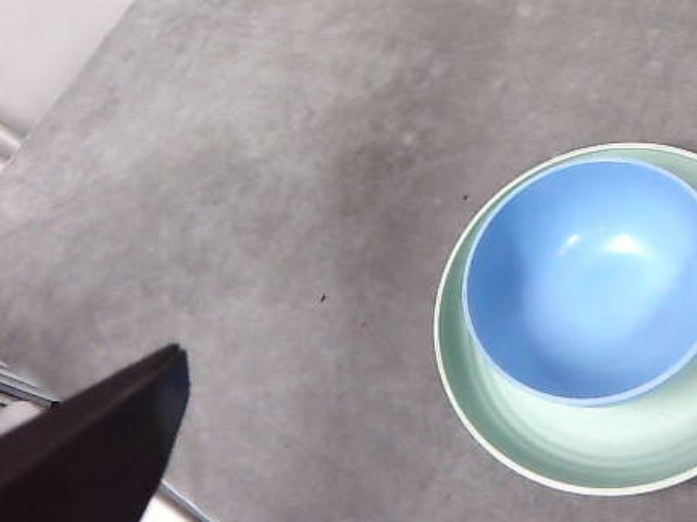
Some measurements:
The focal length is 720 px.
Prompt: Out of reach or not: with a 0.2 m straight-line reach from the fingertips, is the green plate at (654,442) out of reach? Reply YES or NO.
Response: YES.

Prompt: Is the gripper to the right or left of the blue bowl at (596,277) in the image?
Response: left

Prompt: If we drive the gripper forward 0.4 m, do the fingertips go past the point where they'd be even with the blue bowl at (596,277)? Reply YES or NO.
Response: YES.

